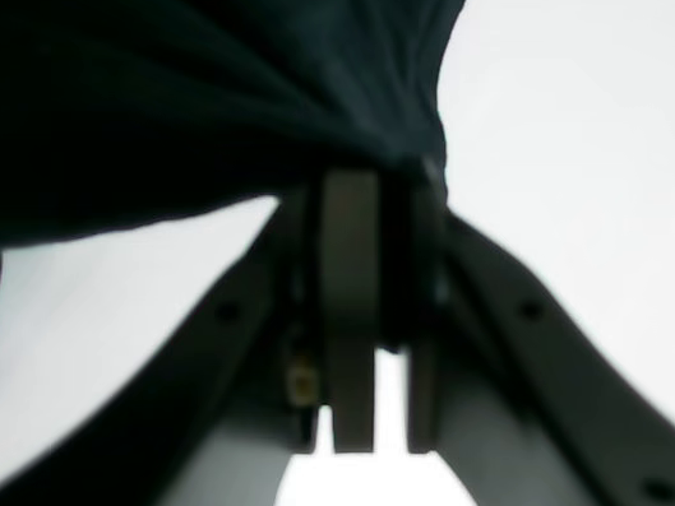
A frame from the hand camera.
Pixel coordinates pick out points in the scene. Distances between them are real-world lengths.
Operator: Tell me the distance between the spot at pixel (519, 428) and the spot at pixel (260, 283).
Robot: approx 1.5 in
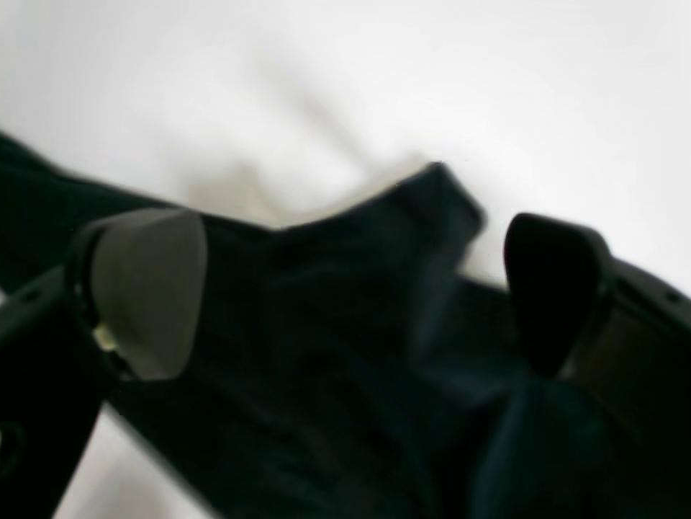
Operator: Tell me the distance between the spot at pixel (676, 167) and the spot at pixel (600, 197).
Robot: approx 1.2 in
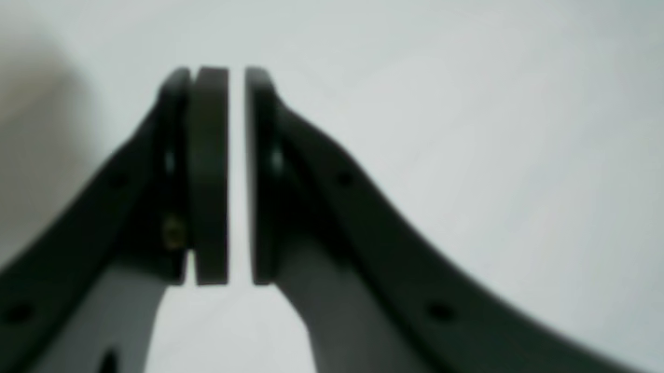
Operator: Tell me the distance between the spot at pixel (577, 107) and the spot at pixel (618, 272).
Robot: approx 3.0 in
